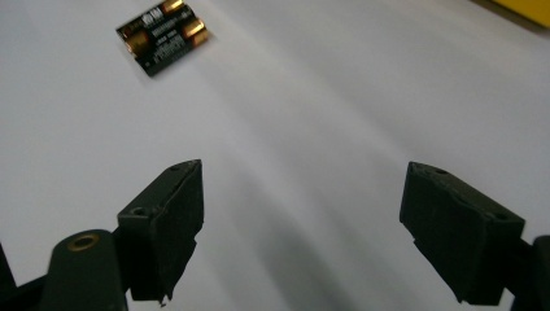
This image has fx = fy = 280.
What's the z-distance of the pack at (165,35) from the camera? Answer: 18.5 centimetres
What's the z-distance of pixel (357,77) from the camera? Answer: 17.0 centimetres
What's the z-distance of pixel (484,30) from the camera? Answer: 17.7 centimetres
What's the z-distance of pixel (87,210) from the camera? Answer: 15.0 centimetres
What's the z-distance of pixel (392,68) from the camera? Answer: 17.0 centimetres
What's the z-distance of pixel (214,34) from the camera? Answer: 19.9 centimetres
